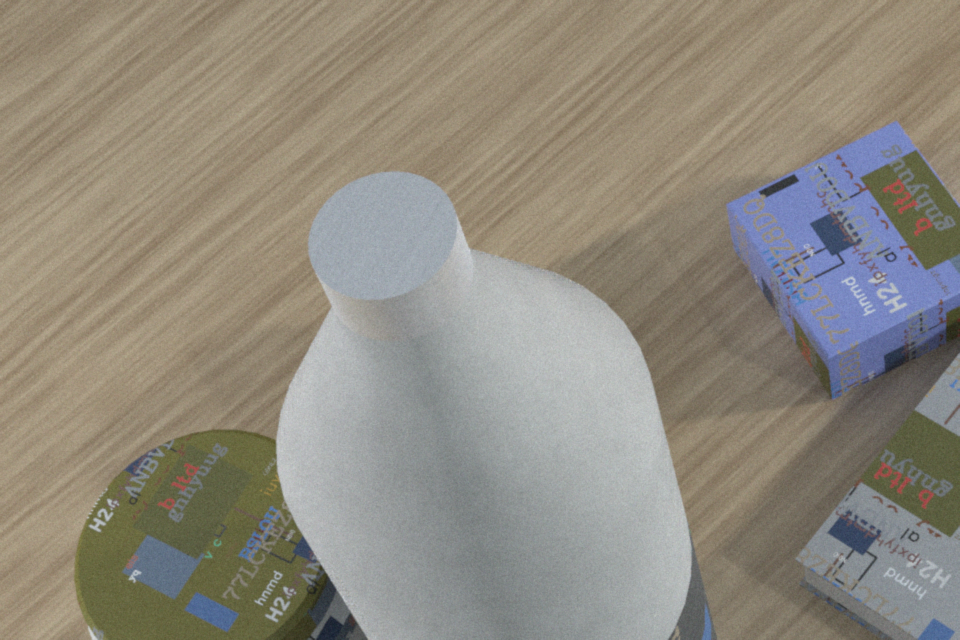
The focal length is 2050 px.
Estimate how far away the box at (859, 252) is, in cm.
73.3
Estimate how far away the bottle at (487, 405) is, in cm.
46.0
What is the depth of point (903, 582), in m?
0.651
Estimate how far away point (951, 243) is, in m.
0.700
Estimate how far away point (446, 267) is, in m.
0.396
